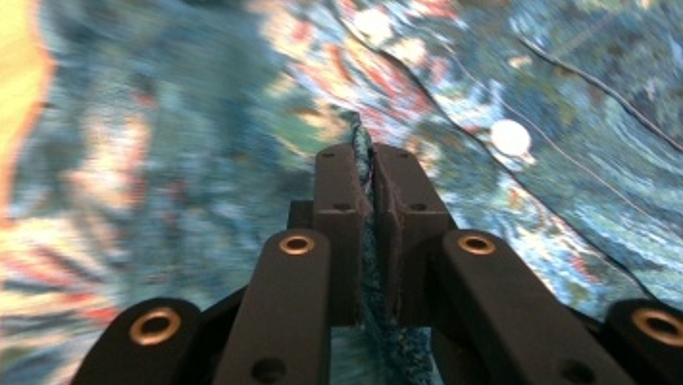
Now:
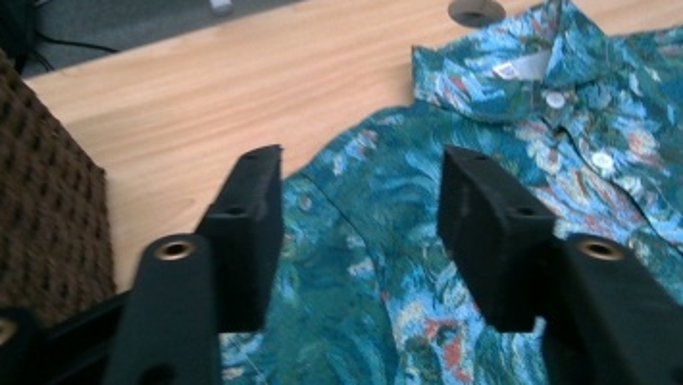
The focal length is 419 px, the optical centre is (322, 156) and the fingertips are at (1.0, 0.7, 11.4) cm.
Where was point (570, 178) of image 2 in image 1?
[324, 59]
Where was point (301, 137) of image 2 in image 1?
out of view
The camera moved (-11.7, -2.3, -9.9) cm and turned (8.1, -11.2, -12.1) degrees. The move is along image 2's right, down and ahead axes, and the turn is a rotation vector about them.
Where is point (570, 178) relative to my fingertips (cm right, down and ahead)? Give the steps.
Match in image 1: (324, 59)
Lens distortion: small
With the camera's turn undone = (324, 59) rotated by (-8.1, 11.2, 12.1) degrees = (420, 129)
Disparity in x = 420 - 570 = -150 px
Pixels from centre = 420 - 322 = 98 px
Depth = (focal length · move right - pixels from centre · move ahead) / disparity = (419 · (-11.7) - 98 · (-9.9)) / (-150) = (-4902.3 - (-970.2)) / (-150) = -3932.1 / (-150) = 26.2 cm
Right of the camera ≈ 15.7 cm
Down from the camera ≈ 1.3 cm
From the fingertips = (right, down, depth) - fingertips = (15.7, 1.3, 26.2) - (1.0, 0.7, 11.4) = (14.7, 0.6, 14.8) cm
Is that point where the fingertips would close? no
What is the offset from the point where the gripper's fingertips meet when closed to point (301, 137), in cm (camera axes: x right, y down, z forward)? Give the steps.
Match in image 1: out of view, so can't triangulate
Depth by eye ≈ 29.3 cm
Right of the camera = (x - centre x) · depth / focal length = (301 - 322) · 29.3 / 419 = -1.5 cm
Down from the camera = (y - centre y) · depth / focal length = (137 - 156) · 29.3 / 419 = -1.3 cm
From the fingertips = (right, down, depth) - fingertips = (-1.5, -1.3, 29.3) - (1.0, 0.7, 11.4) = (-2.5, -2.0, 17.9) cm
Is that point where the fingertips would close? no
